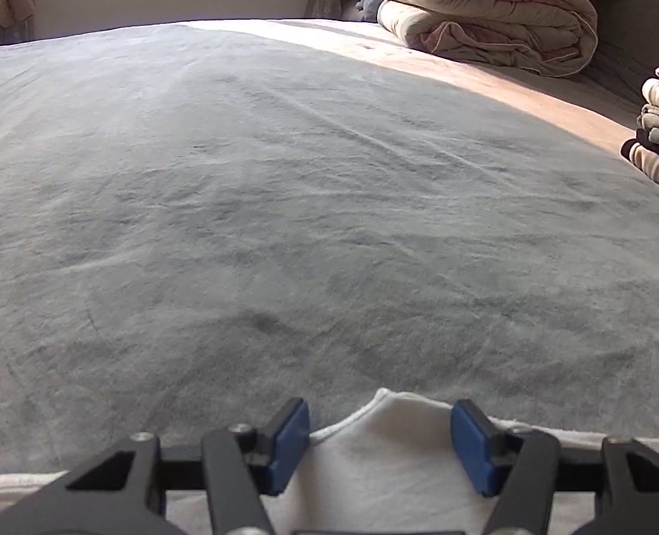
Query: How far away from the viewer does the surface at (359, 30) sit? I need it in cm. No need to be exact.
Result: That's 113 cm.
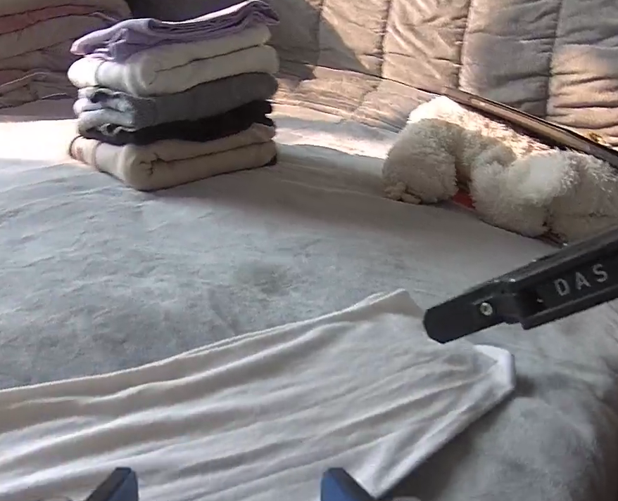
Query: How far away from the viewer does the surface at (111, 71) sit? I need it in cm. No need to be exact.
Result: That's 50 cm.
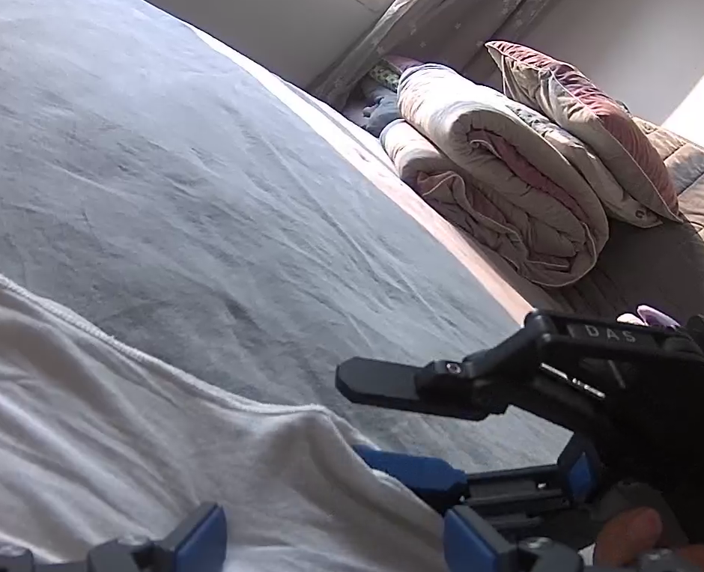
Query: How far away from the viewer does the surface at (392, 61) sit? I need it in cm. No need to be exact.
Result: That's 227 cm.
